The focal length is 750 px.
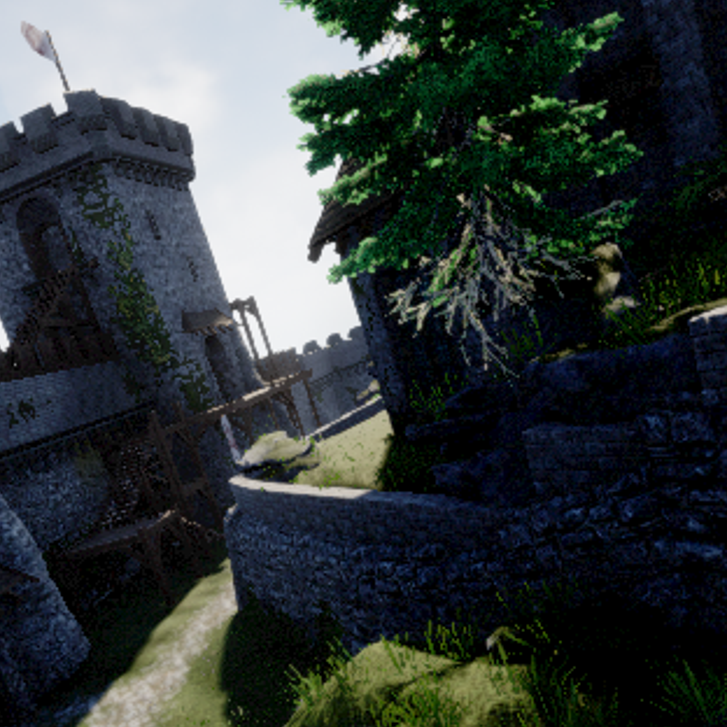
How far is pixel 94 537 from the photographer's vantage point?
30.1m

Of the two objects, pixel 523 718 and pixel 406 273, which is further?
pixel 406 273

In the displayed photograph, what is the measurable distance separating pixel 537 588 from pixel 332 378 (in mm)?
67862

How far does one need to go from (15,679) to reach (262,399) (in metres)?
24.1

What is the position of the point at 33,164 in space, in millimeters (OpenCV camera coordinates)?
(-17440, -10042, 42193)

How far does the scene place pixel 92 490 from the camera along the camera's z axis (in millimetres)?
34567

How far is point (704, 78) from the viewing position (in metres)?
15.2

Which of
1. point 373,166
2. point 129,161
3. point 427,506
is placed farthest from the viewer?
point 129,161

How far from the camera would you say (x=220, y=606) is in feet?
85.7

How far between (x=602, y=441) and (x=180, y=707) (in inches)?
596

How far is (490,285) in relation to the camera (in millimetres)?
11747

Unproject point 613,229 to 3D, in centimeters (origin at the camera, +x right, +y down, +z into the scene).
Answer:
(372, -187, 1164)

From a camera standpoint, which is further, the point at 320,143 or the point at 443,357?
the point at 443,357

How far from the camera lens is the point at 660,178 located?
1661 cm

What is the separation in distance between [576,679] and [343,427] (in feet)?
79.6

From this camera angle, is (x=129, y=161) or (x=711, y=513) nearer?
(x=711, y=513)

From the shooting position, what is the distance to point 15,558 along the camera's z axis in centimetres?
2411

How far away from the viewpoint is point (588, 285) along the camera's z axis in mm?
11791

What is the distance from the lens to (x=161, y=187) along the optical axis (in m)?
47.3

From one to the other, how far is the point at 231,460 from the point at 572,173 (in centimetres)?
3377

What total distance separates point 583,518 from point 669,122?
9.78 metres

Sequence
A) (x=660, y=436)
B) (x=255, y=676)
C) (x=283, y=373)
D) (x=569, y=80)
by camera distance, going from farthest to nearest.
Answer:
(x=283, y=373)
(x=255, y=676)
(x=569, y=80)
(x=660, y=436)

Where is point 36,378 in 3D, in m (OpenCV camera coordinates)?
(-14.18, 0.89, 32.76)
